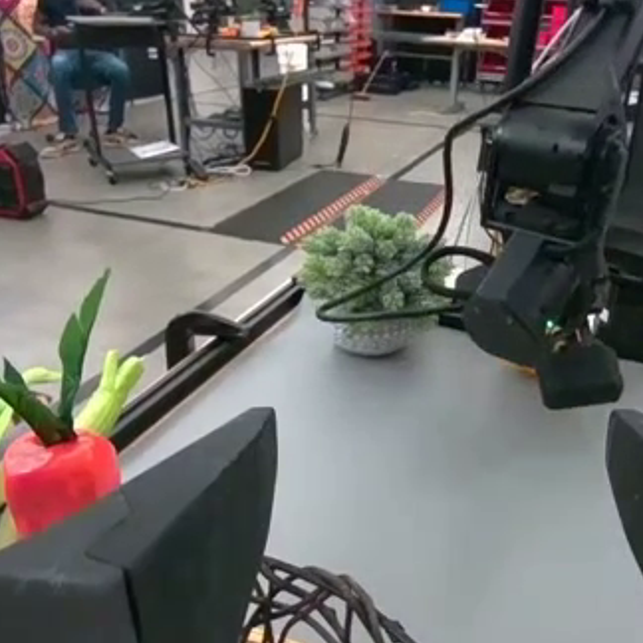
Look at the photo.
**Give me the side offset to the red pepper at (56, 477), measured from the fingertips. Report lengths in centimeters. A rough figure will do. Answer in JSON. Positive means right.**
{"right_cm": -13}

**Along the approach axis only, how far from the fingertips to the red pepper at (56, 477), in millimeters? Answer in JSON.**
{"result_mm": 100}

